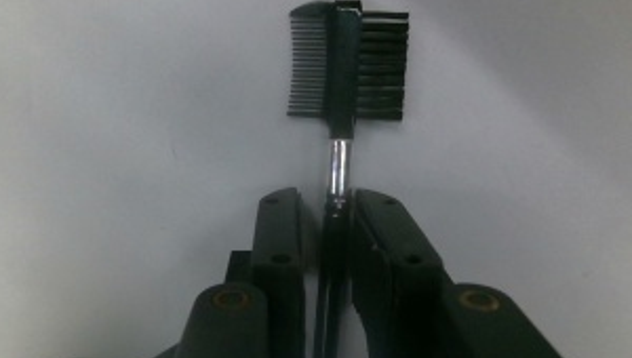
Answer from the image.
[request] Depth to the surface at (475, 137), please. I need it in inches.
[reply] 4.2 in
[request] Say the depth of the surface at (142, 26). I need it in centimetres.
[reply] 10.2 cm
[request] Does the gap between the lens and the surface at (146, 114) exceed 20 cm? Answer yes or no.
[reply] no
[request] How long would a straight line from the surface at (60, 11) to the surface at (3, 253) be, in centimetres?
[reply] 6.0 cm
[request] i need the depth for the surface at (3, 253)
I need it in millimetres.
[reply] 108 mm
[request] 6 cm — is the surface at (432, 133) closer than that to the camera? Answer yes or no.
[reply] no
